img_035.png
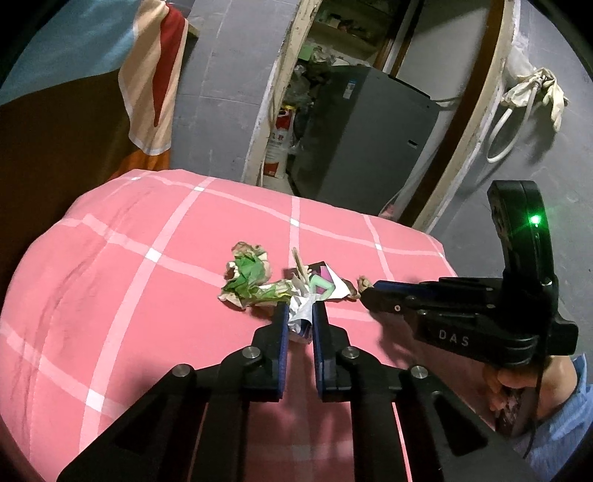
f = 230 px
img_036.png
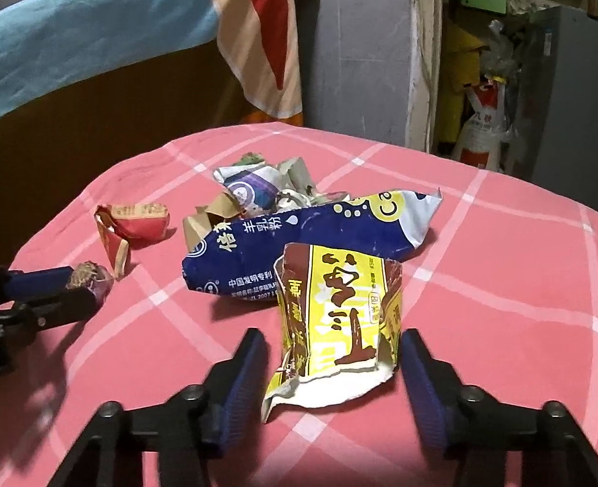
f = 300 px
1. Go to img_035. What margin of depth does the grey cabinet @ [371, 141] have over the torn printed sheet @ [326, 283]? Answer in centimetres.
75.0 cm
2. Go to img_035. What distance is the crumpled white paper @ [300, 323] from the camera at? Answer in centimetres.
11.9 cm
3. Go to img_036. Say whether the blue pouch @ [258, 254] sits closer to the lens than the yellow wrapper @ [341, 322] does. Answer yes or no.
no
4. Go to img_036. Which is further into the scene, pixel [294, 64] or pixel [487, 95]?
pixel [487, 95]
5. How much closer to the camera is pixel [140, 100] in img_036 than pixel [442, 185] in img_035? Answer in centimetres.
44.7 cm
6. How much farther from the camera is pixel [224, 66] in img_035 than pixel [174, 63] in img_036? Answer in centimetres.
6.7 cm
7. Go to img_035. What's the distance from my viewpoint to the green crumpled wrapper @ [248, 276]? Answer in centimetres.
13.2 cm
